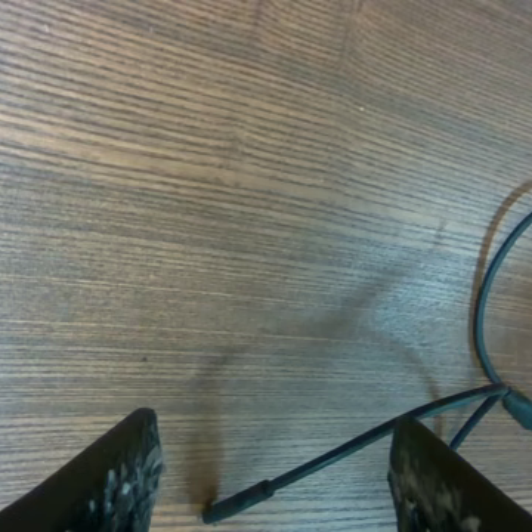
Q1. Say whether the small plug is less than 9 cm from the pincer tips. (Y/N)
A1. N.

